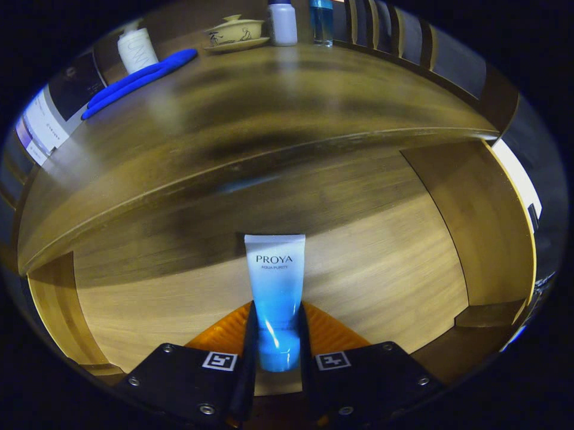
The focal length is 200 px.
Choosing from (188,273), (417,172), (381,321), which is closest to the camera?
(381,321)

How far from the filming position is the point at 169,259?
0.502 ft

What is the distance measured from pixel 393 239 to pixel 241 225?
0.134m

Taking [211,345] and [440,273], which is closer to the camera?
[211,345]

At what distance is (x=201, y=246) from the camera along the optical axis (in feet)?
0.520

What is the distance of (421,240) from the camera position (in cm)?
15.0

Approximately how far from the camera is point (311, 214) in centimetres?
16.6

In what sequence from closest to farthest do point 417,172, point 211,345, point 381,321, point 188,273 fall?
1. point 211,345
2. point 381,321
3. point 188,273
4. point 417,172

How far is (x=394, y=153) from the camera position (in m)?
0.192

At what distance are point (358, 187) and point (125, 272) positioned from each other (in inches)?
10.15

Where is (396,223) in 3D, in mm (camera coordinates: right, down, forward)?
(100, 8, 159)

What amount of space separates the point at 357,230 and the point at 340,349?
0.110 metres

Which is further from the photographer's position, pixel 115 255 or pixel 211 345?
pixel 115 255

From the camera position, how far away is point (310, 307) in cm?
12.5

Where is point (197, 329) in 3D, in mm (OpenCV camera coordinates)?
(-76, 112, 126)

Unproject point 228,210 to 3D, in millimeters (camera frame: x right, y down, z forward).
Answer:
(-53, -5, 171)

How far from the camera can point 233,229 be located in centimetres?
16.4

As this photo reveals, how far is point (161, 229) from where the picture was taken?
0.542 feet

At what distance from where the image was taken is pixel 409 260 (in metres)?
0.144

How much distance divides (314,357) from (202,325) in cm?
11.3

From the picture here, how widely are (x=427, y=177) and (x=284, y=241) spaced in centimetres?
17.8

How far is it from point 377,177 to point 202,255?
0.186 metres
